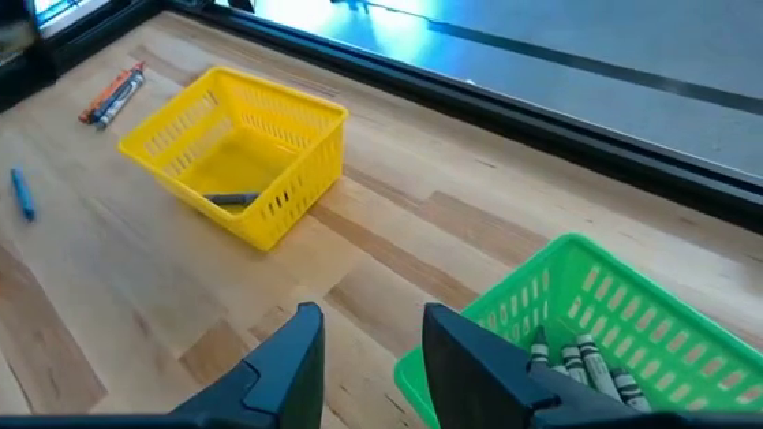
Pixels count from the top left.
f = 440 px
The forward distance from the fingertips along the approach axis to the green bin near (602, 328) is 0.095 m.
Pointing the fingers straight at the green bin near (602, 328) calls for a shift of 0.121 m to the right and 0.060 m down.
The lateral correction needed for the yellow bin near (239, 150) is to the left.
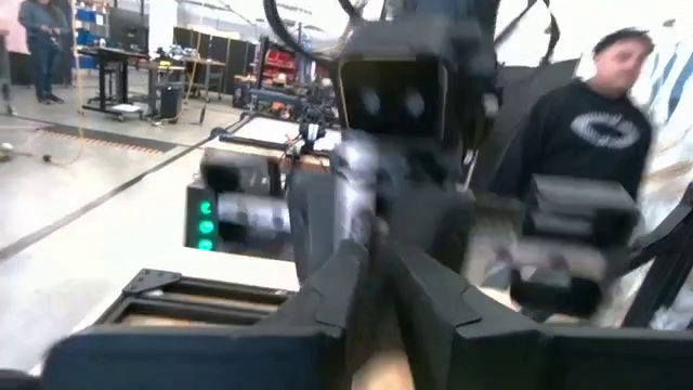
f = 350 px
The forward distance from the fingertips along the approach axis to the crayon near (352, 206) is 0.028 m.
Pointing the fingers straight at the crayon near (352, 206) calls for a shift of 0.009 m to the left and 0.007 m up.
